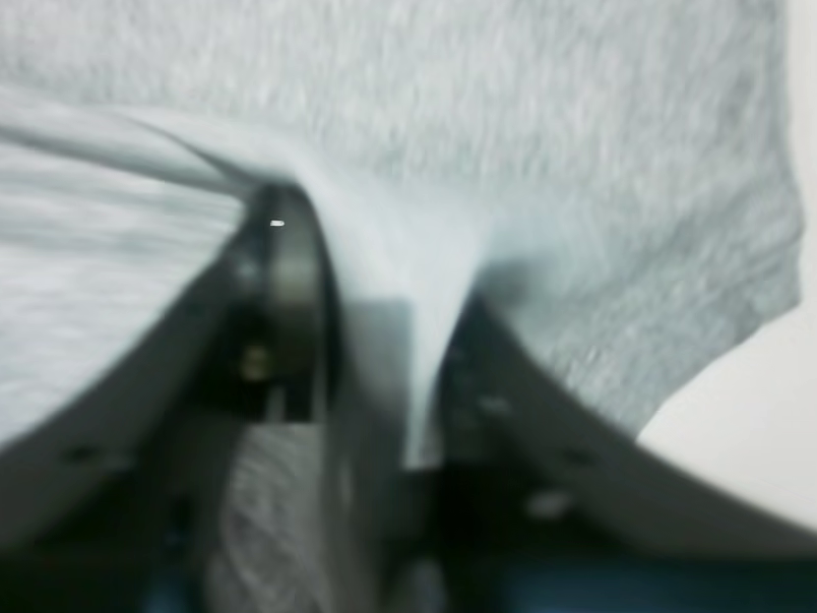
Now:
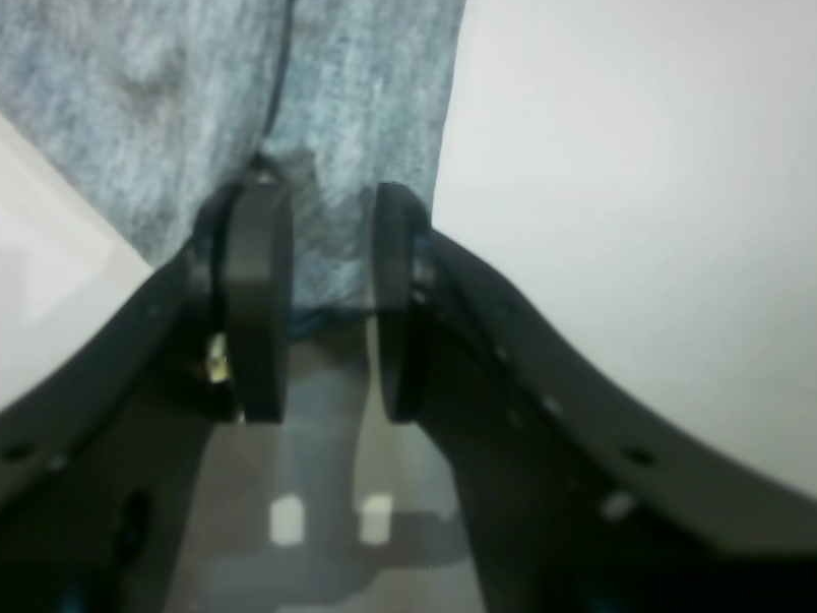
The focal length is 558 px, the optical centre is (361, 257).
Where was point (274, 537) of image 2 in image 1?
out of view
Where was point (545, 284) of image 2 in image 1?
out of view
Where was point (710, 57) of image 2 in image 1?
out of view
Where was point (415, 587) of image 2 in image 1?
out of view
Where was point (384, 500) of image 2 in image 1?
out of view
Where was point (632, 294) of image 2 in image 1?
out of view
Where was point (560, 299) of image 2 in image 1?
out of view
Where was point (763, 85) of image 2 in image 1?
out of view
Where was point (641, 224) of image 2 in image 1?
out of view
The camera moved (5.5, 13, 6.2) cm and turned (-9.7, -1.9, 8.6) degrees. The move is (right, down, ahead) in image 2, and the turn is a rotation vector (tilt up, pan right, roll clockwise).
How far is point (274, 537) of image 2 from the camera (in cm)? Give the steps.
Match in image 1: out of view, so can't triangulate
Depth by eye ≈ 12.7 cm
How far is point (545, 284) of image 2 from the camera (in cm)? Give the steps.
Match in image 1: out of view, so can't triangulate
Depth by eye ≈ 13.0 cm
